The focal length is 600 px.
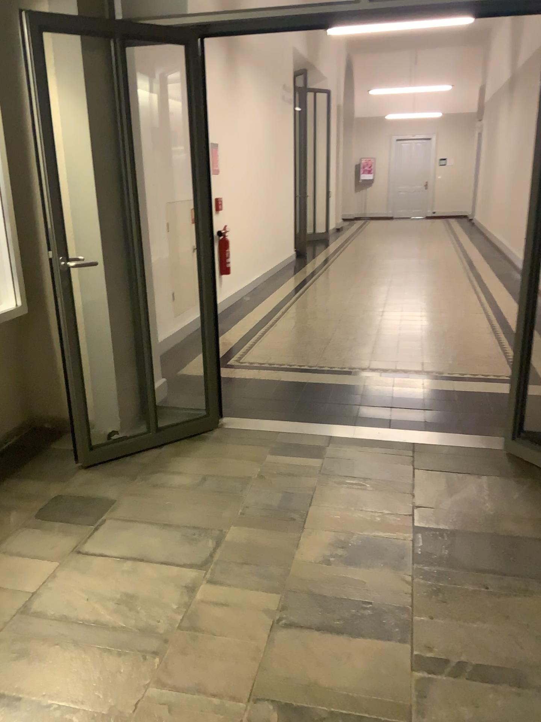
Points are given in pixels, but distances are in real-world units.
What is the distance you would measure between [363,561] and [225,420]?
149 centimetres

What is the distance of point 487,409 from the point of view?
371cm

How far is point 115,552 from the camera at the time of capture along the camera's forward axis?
237cm

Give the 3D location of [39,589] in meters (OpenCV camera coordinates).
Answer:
(-0.83, 0.86, 2.18)

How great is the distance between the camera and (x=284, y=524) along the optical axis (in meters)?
2.55

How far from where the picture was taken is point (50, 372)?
3531 mm

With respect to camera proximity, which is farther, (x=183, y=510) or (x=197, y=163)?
(x=197, y=163)

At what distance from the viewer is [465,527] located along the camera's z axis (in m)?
2.51

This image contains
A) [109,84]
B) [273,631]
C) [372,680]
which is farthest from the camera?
[109,84]

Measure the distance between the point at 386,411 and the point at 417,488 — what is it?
0.91 m

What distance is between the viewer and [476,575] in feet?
7.27

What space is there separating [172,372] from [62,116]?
4.86 ft

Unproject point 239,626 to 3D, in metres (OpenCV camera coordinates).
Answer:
(-0.10, 0.90, 1.99)

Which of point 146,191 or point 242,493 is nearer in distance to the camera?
point 242,493

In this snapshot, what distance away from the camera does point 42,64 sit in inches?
101

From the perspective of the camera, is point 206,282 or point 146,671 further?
point 206,282

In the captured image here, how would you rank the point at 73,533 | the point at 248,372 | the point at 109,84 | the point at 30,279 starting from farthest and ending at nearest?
the point at 248,372 > the point at 30,279 > the point at 109,84 > the point at 73,533

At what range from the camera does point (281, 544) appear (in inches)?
95.2

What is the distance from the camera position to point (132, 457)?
10.4ft

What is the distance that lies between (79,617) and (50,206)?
1.69 metres

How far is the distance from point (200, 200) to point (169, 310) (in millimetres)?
1419

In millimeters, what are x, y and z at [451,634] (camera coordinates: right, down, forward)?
(585, 906, 1937)

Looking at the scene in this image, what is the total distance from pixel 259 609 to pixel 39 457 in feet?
5.50
